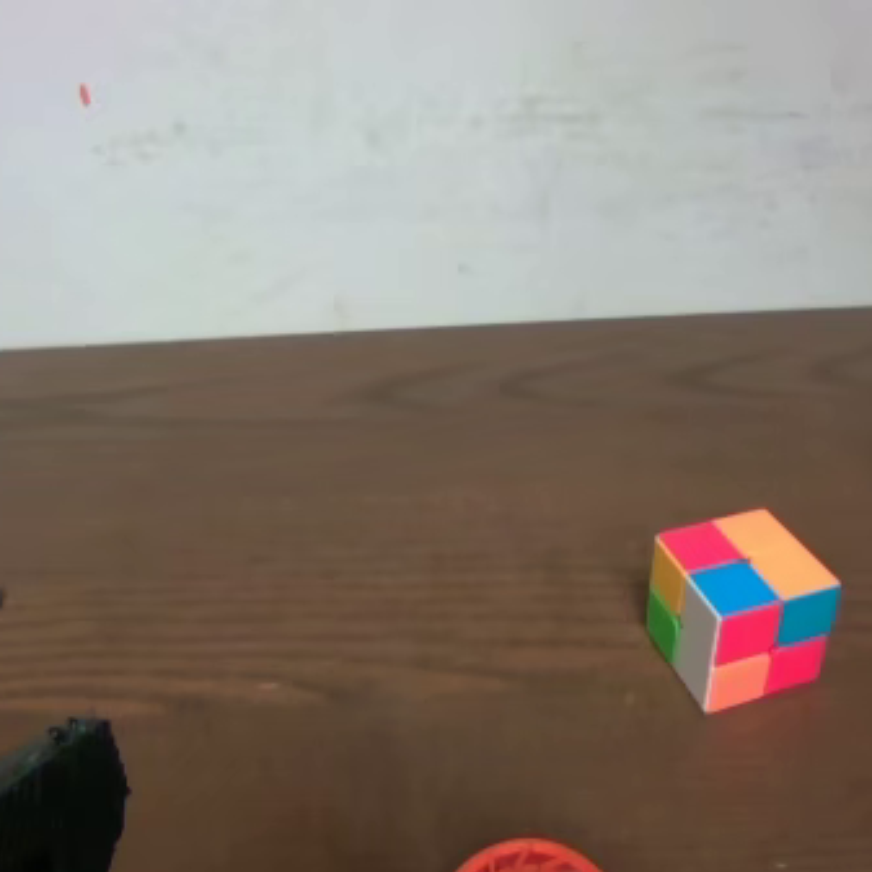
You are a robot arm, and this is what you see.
Q1. How far does the multicoloured cube located at x=743, y=593 lie from the point of view of this shot? I need it in mm. A rough figure will do.
A1. 292 mm, roughly.

Q2. How much jaw opening does the multicoloured cube located at x=743, y=593 require? I need it in mm. A rough figure will do.
A2. Maybe 76 mm.

